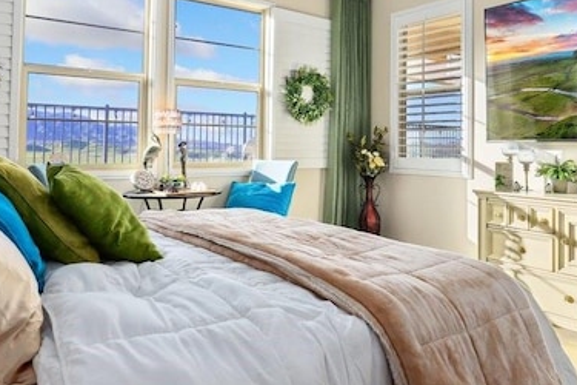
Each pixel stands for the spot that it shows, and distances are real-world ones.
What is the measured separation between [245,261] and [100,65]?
9.56 ft

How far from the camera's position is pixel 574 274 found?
2978 millimetres

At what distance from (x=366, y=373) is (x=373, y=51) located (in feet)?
14.3

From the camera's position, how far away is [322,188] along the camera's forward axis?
16.3 feet

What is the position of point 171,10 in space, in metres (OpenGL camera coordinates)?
(-0.92, 1.48, -4.15)

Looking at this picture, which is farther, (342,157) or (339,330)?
(342,157)

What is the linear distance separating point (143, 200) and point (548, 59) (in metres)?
3.27

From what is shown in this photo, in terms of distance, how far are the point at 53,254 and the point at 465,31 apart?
3.58 m

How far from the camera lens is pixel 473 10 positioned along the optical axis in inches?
158

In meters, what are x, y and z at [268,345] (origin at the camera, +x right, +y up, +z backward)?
(-0.04, -0.32, -1.12)

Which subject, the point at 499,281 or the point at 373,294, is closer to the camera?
the point at 373,294

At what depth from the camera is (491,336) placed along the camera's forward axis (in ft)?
4.51

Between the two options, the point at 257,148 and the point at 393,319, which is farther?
the point at 257,148

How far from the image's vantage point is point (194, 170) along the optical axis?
4.37 m

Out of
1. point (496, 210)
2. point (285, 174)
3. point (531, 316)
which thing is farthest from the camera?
point (285, 174)

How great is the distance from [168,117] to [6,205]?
2456 millimetres

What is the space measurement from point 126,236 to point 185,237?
41 centimetres

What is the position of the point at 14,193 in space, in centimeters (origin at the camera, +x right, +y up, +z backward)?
(-85, 0, -175)

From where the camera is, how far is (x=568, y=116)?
332 cm

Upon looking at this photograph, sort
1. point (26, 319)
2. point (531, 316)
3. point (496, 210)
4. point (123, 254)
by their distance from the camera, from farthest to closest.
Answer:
1. point (496, 210)
2. point (123, 254)
3. point (531, 316)
4. point (26, 319)

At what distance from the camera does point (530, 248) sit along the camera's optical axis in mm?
3237

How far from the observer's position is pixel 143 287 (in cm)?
156

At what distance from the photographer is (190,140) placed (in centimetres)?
442
